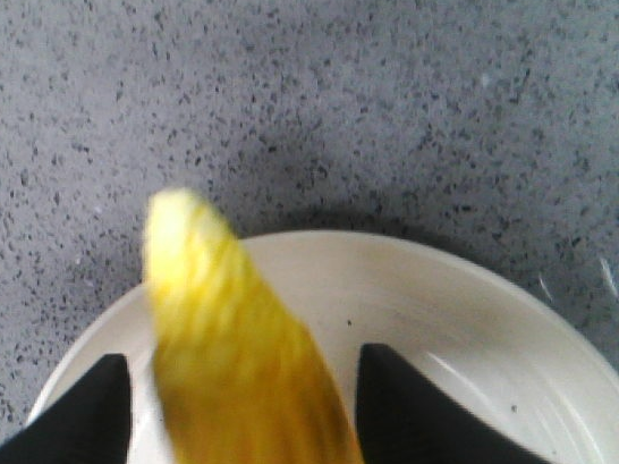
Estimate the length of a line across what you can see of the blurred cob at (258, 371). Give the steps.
Real span: about 3.4 cm
Edge pixels: (160, 406), (319, 351)
Span in the image = sqrt((319 - 160)^2 + (406 - 351)^2) = 168 px
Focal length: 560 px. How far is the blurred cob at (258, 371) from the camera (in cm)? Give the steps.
Depth = focal length * real span / span in the image = 560 * 3.4 / 168 = 11.3 cm
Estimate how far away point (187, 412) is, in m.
0.11
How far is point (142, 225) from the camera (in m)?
0.20
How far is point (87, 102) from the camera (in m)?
0.20
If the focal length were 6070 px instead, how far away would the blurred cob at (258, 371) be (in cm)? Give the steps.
Depth = focal length * real span / span in the image = 6070 * 3.4 / 168 = 122.8 cm
